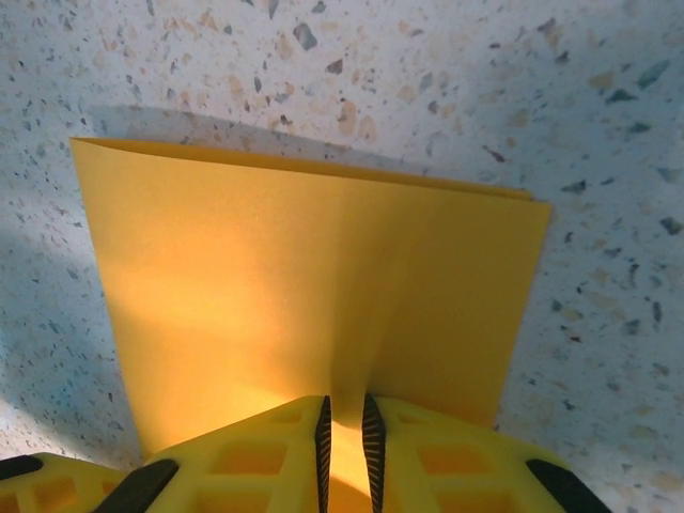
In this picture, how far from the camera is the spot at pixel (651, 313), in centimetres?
about 6.4 centimetres
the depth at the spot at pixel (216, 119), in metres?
about 0.085 metres
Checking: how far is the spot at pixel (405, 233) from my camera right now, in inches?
about 2.9 inches
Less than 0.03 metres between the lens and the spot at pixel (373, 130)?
no
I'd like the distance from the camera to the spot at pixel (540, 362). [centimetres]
about 7.4 centimetres
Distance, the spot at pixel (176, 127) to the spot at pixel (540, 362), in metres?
about 0.086 metres
